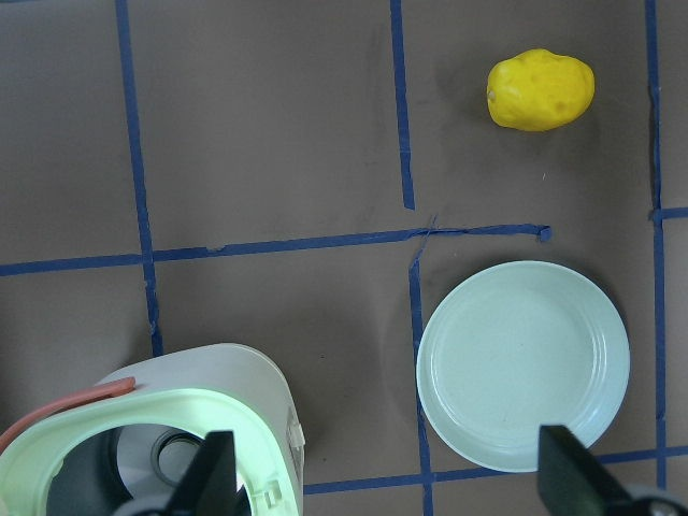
From the point at (352, 245), how far is the cooker seen at (171, 419)? Round it.
Answer: 0.22 m
depth of the cooker seen at (171, 419)
Round it.
Answer: 0.30 m
how far away is the point at (352, 245) from the camera in this shot
Round it.
Answer: 0.46 m
Work out how far the point at (575, 274) is from the camera's viewpoint. Round it.
Answer: 0.45 m
How far away from the viewer does the point at (462, 462) sit? Round it.
Answer: 0.48 m
